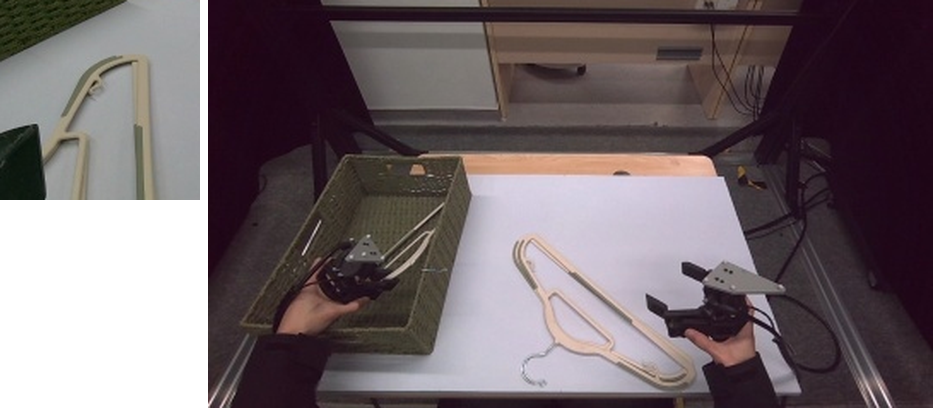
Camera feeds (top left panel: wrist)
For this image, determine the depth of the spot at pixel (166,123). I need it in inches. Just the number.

12.4

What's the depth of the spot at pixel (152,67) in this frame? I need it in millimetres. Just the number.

396

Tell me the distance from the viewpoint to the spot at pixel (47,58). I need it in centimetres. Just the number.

46.1

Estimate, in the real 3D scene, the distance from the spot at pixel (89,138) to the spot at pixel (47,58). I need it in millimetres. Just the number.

175

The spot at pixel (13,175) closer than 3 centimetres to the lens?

no

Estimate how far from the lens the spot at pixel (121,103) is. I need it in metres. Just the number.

0.354

